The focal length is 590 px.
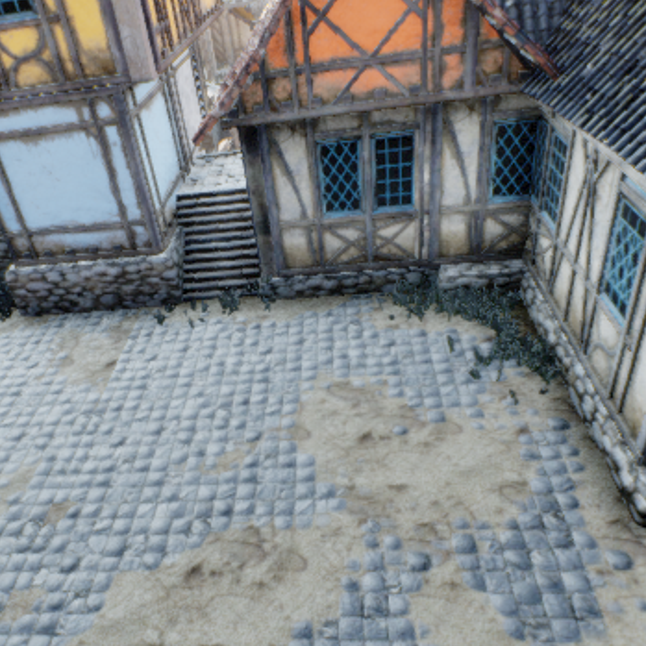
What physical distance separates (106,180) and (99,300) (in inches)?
94.4

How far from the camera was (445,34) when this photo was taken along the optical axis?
8.38 meters

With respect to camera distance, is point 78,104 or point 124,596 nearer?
point 124,596

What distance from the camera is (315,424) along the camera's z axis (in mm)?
8272

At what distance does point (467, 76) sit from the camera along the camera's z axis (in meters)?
8.64

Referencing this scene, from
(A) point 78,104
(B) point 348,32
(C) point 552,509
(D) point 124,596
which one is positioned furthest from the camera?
(A) point 78,104

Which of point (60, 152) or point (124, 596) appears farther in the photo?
point (60, 152)

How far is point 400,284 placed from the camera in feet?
35.6

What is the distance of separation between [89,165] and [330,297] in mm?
4852

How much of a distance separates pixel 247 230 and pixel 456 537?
288 inches

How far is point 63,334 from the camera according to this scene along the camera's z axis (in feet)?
35.3

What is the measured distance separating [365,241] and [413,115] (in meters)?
2.22

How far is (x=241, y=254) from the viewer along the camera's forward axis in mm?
11560

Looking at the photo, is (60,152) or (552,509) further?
(60,152)

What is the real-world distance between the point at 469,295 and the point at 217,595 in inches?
262

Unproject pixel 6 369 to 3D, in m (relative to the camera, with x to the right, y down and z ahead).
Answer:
(-5.67, 0.83, 9.94)

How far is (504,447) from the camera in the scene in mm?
7727

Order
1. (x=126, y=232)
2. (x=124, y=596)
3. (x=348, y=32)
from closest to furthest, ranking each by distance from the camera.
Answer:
(x=124, y=596) → (x=348, y=32) → (x=126, y=232)

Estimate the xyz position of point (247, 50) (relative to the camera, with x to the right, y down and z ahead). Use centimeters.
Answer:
(-154, -525, 1158)

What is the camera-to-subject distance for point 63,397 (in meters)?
9.18

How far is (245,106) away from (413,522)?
20.4ft

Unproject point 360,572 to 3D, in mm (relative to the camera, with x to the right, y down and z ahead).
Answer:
(361, 2692, 6344)

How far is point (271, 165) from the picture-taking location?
983 centimetres
